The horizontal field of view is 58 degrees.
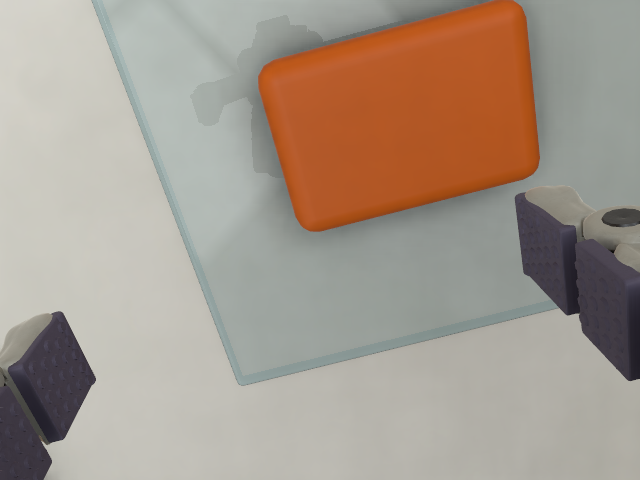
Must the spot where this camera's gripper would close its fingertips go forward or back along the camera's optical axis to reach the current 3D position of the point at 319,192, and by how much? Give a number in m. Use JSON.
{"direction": "forward", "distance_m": 0.139}

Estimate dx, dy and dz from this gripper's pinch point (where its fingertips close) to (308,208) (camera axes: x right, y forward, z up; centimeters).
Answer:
(0.0, 14.3, 2.9)

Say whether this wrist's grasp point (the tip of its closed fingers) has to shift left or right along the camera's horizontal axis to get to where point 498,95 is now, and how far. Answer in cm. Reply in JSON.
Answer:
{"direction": "right", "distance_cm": 9.1}

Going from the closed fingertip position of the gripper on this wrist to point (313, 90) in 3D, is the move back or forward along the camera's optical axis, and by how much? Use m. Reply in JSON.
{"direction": "forward", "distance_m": 0.119}

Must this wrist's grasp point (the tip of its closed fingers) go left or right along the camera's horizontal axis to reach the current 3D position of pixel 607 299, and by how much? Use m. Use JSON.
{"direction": "right", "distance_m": 0.059}

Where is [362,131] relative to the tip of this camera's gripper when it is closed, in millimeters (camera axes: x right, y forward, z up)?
(27, 128, 65)

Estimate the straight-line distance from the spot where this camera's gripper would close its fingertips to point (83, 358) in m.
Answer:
0.058

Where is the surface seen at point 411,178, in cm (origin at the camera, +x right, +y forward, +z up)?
(4.6, 28.8, 3.1)

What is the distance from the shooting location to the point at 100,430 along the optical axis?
0.375 metres

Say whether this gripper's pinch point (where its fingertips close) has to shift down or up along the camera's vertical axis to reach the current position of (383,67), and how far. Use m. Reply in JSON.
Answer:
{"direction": "up", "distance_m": 0.092}

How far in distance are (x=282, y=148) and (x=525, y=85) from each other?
0.120m

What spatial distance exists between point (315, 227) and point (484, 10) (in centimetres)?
12.9

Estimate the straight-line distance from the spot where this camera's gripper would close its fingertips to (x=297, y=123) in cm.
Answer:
14.2

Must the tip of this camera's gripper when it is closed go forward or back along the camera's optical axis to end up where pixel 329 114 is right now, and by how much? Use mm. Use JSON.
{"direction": "forward", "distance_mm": 124}

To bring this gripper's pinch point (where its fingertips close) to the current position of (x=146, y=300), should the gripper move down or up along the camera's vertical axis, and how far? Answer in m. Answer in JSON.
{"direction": "down", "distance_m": 0.023}

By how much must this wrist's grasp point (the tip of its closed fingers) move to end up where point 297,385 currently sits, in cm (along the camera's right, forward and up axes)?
(-0.8, 22.1, -8.0)

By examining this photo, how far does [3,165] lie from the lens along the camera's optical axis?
30.3cm

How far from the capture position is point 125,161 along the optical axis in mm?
306

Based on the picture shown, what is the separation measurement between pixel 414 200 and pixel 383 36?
8.1 centimetres

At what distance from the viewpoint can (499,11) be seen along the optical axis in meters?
0.262
